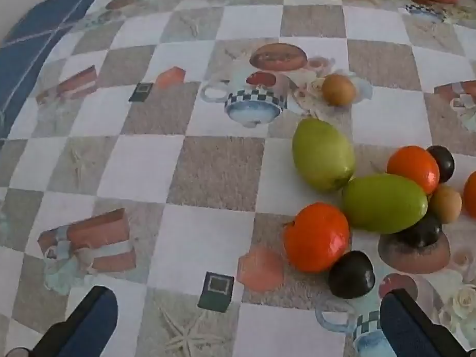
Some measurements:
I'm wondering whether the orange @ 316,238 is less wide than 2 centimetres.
no

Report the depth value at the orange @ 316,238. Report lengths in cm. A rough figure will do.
16

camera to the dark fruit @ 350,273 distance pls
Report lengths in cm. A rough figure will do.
16

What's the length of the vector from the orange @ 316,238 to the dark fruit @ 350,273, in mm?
28

